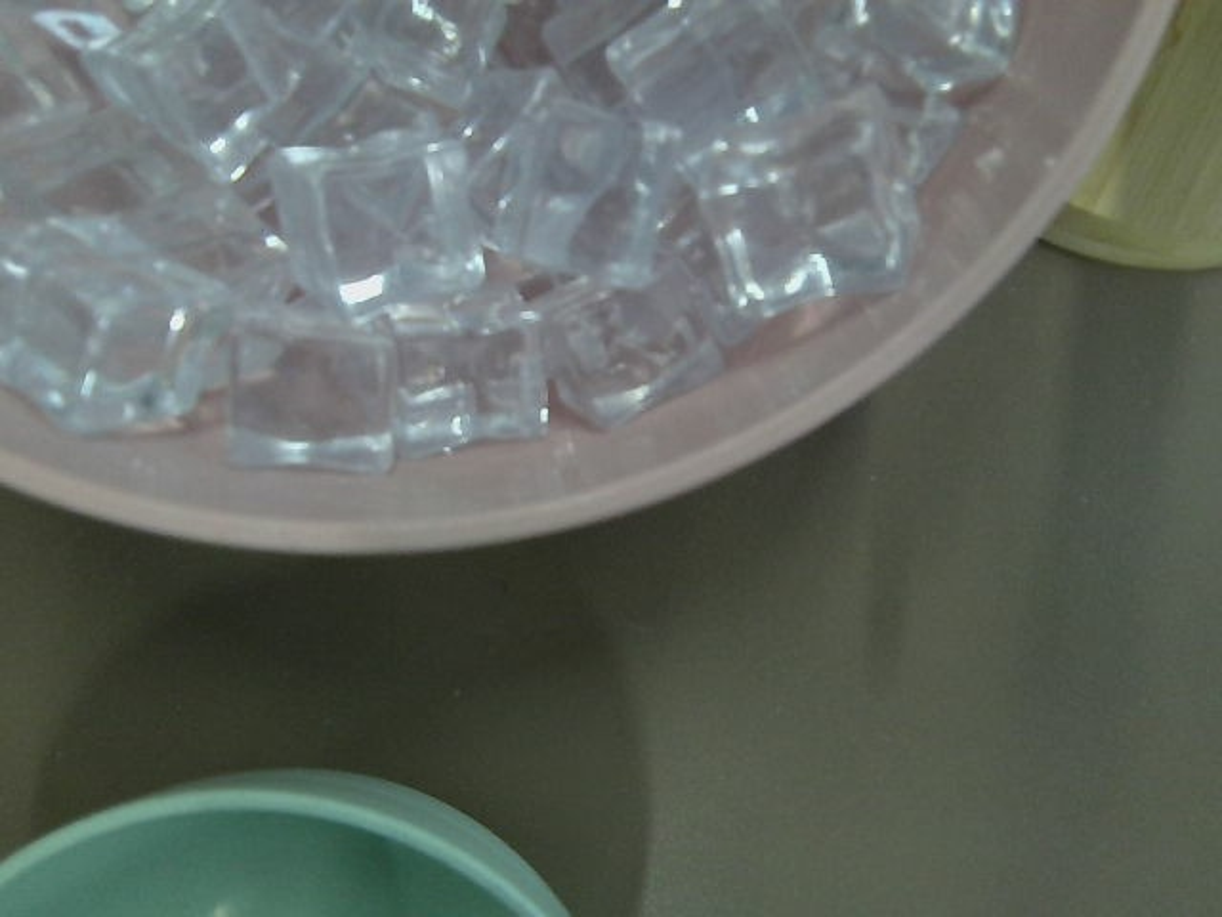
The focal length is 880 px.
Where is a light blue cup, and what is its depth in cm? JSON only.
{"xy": [277, 841], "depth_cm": 19.3}
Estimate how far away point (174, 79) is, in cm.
14.3
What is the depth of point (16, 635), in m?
0.20
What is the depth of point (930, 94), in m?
0.12
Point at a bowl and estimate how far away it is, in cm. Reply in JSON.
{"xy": [1037, 128], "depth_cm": 10.8}
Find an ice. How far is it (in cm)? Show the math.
Pixel: (312, 383)
Endpoints: (230, 391), (390, 399)
Size in the image = √((390 - 230)² + (399 - 391)²) = 160 px
Physical size ≈ 2.2 cm
Distance from the camera = focal length · physical size / size in the image = 880 · 2.2 / 160 = 12.1 cm
